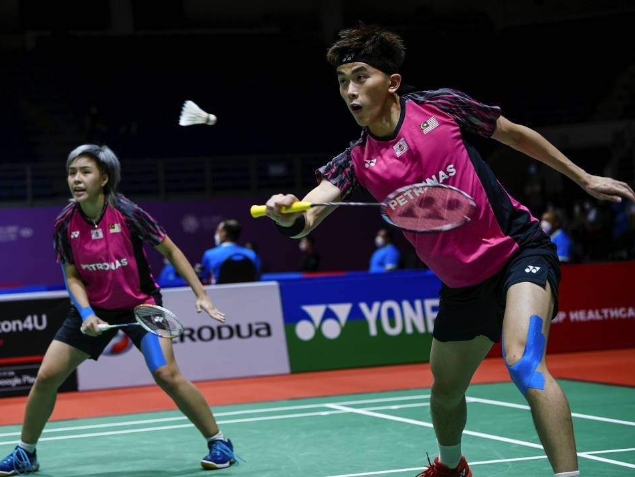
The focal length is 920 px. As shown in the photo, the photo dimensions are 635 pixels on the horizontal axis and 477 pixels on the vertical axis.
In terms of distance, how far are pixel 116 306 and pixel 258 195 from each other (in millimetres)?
13675

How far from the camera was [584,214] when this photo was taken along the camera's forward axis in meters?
15.5

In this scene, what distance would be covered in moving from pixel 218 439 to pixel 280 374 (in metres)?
4.40

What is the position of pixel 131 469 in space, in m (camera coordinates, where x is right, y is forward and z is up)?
(-1.08, 5.34, -1.33)

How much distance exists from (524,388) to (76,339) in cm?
286

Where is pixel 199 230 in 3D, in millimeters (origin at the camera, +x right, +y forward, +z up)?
(-2355, 18463, 154)

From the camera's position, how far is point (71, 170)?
17.1 ft

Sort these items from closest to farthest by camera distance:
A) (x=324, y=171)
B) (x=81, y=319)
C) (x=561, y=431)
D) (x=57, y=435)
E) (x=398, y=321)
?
(x=561, y=431) < (x=324, y=171) < (x=81, y=319) < (x=57, y=435) < (x=398, y=321)

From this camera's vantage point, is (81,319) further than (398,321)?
No

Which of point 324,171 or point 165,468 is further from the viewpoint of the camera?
point 165,468

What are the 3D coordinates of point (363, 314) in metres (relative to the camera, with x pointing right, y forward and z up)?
(0.49, 9.97, -0.82)

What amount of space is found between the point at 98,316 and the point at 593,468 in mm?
2835

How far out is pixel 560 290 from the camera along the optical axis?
414 inches

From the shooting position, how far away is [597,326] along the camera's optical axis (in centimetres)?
1068

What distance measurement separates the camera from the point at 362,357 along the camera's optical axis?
393 inches

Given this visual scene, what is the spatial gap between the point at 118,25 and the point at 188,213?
20.3 ft

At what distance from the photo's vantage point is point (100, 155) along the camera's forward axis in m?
5.28

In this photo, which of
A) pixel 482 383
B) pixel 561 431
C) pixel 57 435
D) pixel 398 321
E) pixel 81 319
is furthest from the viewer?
pixel 398 321

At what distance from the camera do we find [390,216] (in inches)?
137

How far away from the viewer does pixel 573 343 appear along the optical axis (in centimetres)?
1061

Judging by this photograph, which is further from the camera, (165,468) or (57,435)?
(57,435)

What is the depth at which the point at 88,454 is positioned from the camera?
5.84 m

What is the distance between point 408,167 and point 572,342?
298 inches
